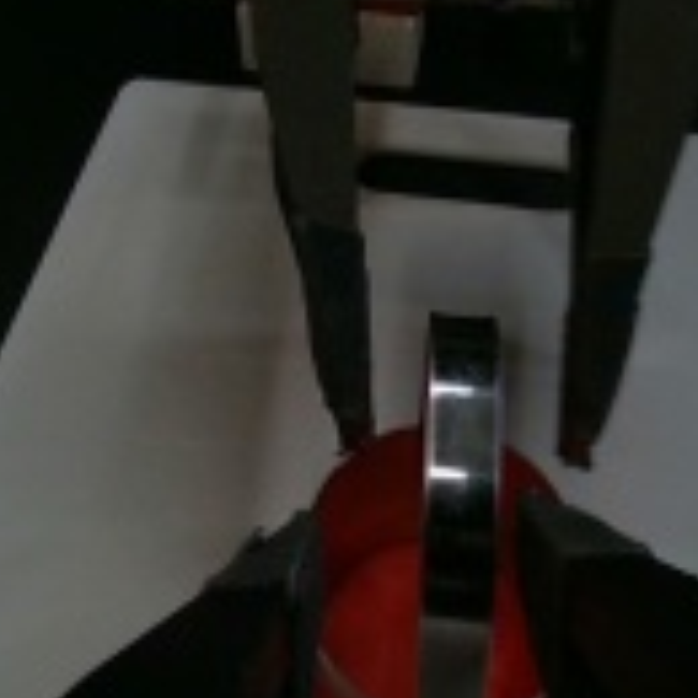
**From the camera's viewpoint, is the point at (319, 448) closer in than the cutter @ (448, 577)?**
No

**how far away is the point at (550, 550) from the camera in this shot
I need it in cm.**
12.0cm

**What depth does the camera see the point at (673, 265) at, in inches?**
11.5in

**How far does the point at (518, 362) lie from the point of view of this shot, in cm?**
26.8cm

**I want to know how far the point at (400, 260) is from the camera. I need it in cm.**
29.5cm

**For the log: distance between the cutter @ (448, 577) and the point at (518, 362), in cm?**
14.4cm

